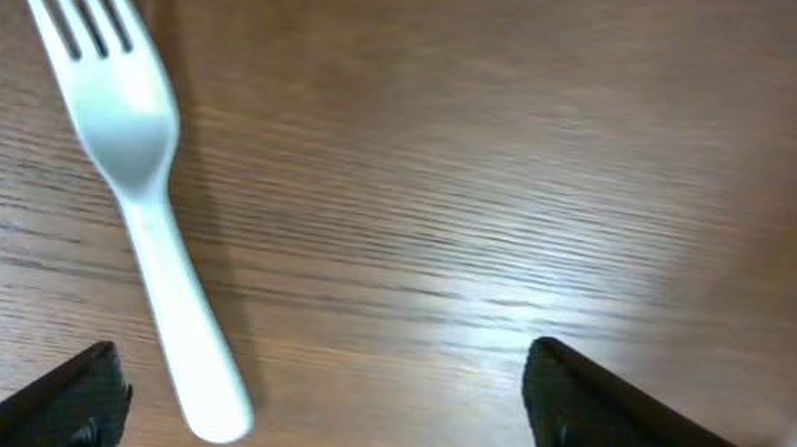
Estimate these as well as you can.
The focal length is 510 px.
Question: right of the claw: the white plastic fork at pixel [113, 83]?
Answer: No

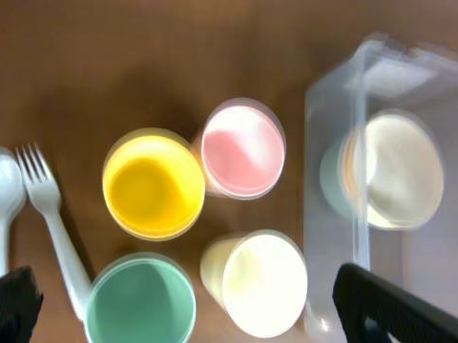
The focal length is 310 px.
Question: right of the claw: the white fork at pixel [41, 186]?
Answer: No

